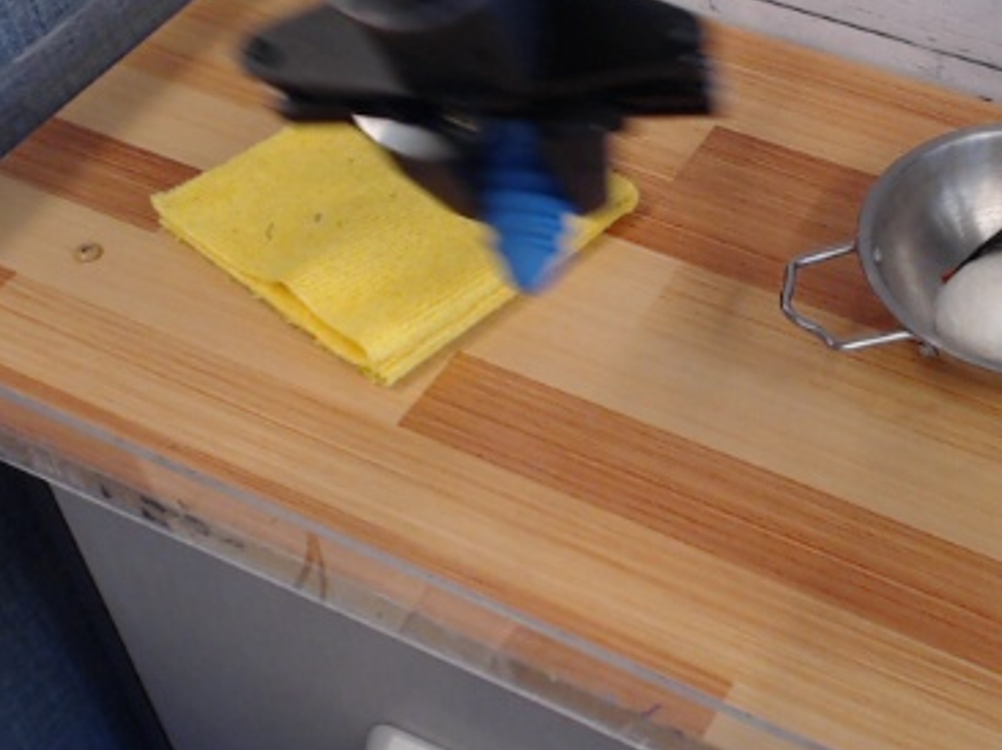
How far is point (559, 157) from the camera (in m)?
0.376
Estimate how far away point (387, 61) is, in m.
0.340
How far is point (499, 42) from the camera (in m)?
0.333
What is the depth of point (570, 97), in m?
0.362
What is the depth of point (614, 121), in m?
0.375
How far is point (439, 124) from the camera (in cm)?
38.2
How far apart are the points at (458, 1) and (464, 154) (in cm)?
9.8
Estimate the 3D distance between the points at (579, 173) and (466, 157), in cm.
3.5
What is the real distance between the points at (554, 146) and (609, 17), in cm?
3.4
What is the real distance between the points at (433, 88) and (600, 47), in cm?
3.6
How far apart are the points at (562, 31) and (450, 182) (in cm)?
5.8
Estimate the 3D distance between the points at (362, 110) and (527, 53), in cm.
4.3
